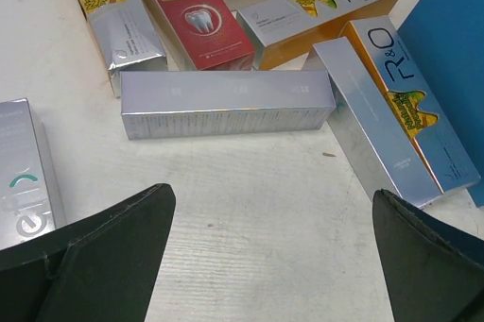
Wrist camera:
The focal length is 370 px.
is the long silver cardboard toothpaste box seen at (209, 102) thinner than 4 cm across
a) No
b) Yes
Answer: a) No
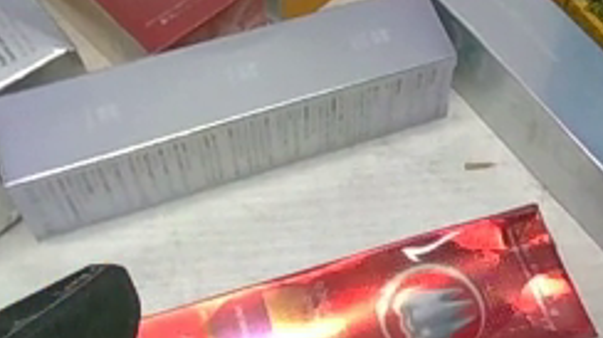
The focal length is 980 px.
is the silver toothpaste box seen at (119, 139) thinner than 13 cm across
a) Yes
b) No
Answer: a) Yes
